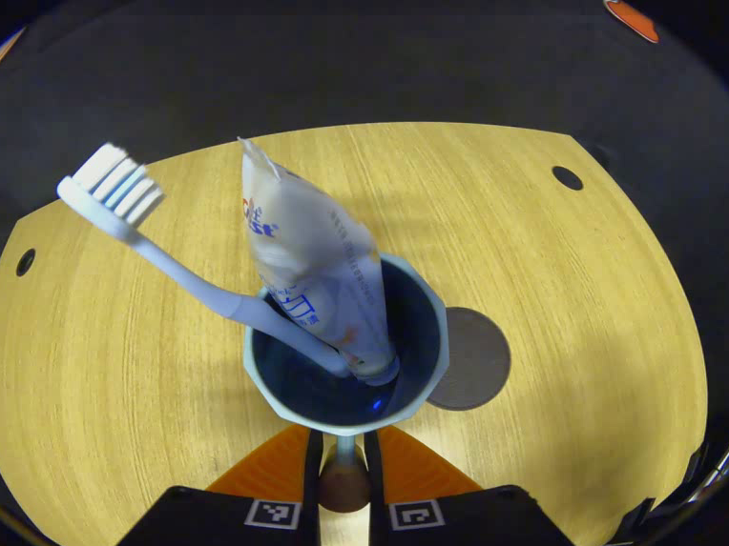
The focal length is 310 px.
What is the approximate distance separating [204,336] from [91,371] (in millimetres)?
160

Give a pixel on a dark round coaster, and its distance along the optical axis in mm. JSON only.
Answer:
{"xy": [481, 357], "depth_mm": 249}

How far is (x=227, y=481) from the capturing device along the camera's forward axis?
0.237 feet

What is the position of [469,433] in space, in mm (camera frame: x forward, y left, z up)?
(213, -92, -150)

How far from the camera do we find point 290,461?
0.298ft

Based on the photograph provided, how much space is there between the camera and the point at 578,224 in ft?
1.120

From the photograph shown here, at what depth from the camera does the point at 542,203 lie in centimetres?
35.4

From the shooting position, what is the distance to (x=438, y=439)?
8.30 inches

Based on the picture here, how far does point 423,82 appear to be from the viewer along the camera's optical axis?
336mm

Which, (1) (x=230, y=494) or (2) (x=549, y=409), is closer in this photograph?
(1) (x=230, y=494)

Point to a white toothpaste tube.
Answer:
(314,262)

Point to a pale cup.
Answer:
[343, 415]

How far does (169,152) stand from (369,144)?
0.982ft

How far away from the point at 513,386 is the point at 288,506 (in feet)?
0.775

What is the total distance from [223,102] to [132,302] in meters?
0.302

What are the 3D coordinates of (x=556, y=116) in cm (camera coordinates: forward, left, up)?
(40.2, -35.4, 32.6)

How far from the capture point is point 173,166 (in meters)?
0.365

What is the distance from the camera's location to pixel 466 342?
0.839 feet

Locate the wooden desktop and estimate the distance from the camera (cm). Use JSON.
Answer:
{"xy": [114, 369], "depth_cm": 22.1}

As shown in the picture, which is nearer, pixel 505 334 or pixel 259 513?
pixel 259 513

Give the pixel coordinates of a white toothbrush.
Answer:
(204, 292)

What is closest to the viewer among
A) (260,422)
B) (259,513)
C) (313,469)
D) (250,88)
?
(259,513)
